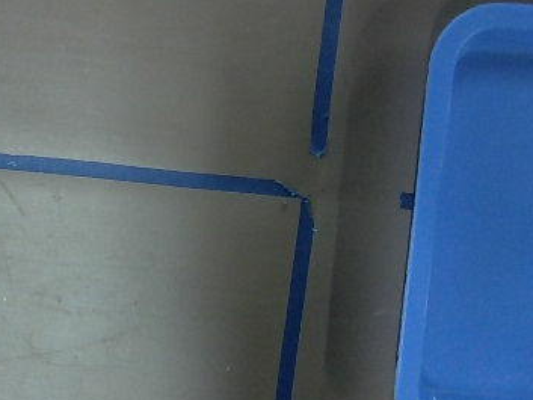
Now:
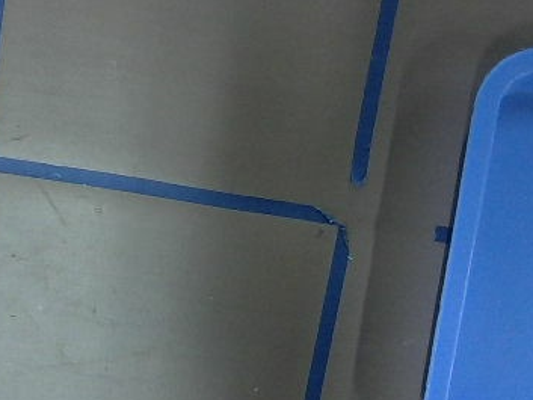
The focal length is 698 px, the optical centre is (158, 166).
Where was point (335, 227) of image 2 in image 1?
[298, 200]
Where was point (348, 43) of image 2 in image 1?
[298, 11]
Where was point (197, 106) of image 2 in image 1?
[149, 85]
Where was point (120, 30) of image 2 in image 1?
[65, 13]
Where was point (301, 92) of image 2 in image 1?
[254, 65]
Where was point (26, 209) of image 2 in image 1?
out of view
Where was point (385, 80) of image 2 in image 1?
[339, 47]
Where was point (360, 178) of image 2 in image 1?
[320, 149]
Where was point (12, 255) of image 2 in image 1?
out of view
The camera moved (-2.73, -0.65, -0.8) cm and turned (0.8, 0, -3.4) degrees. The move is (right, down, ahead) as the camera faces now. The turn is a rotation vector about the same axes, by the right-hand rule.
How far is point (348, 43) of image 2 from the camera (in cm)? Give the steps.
Match in image 1: (298, 11)
Lens distortion: small
Without the rotation = (298, 11) rotated by (-0.8, 0, 3.4) degrees = (306, 30)
Parallax in x = 306 − 348 = -42 px
Pixels from centre = 306 − 158 = 148 px
Depth = (focal length × move right − pixels from centre × move ahead) ÷ parallax = (698 × (-2.73) − 148 × (-0.8)) ÷ (-42) = (-1905.54 − (-118.4)) ÷ (-42) = -1787.14 ÷ (-42) = 42.6 cm
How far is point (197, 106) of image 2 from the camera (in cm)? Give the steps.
Match in image 1: (149, 85)
Lens distortion: small
Without the rotation = (149, 85) rotated by (-0.8, 0, 3.4) degrees = (154, 94)
Parallax in x = 154 − 197 = -43 px
Pixels from centre = 154 − 158 = -4 px
Depth = (focal length × move right − pixels from centre × move ahead) ÷ parallax = (698 × (-2.73) − (-4) × (-0.8)) ÷ (-43) = (-1905.54 − 3.2) ÷ (-43) = -1908.74 ÷ (-43) = 44.4 cm
